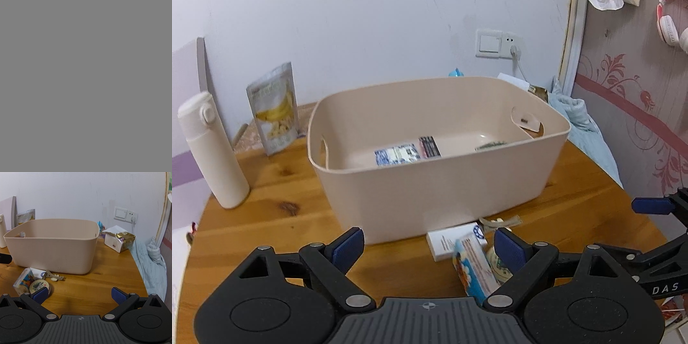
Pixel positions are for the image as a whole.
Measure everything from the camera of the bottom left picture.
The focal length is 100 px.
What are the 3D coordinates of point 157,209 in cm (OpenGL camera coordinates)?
(54.9, 38.0, -54.2)

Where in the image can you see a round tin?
[39, 286]

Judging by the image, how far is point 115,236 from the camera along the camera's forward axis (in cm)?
41.2

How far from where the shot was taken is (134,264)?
1.186 ft

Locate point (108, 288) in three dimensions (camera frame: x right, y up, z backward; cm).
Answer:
(6.2, -8.3, -25.6)

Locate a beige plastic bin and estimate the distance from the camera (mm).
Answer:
(50, 250), 227 mm

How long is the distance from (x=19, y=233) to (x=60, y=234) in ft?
0.58

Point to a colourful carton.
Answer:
(22,281)

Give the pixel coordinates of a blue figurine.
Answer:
(100, 225)

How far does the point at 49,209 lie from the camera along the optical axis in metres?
0.64

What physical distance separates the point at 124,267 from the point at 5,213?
3.121 feet

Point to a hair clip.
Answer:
(52, 276)

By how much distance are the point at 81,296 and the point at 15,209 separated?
0.89 meters

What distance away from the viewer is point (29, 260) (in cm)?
25.6

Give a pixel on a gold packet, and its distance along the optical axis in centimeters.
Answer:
(120, 241), 40.0 centimeters

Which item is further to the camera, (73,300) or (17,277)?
(17,277)

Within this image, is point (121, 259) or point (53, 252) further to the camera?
point (121, 259)

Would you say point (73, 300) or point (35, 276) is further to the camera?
point (35, 276)

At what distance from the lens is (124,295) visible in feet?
0.32

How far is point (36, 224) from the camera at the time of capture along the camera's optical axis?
387 millimetres

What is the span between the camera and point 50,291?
0.759ft

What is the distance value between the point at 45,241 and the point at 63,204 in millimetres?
535

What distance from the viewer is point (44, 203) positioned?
0.61 meters
